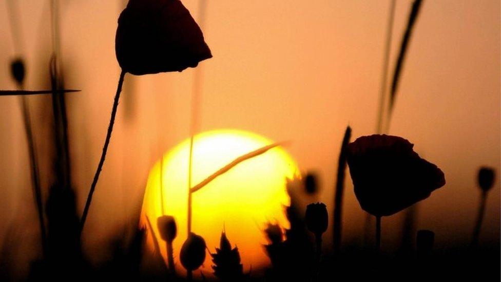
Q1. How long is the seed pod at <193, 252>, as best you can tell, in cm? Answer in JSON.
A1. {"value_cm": 2.1}

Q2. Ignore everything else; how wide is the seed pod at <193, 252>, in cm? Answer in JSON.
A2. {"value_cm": 1.4}

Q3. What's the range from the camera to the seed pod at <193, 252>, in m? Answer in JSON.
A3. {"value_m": 0.428}

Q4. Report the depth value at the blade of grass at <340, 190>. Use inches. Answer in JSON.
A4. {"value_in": 19.8}

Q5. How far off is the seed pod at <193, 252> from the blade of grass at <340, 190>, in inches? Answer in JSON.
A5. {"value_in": 4.7}

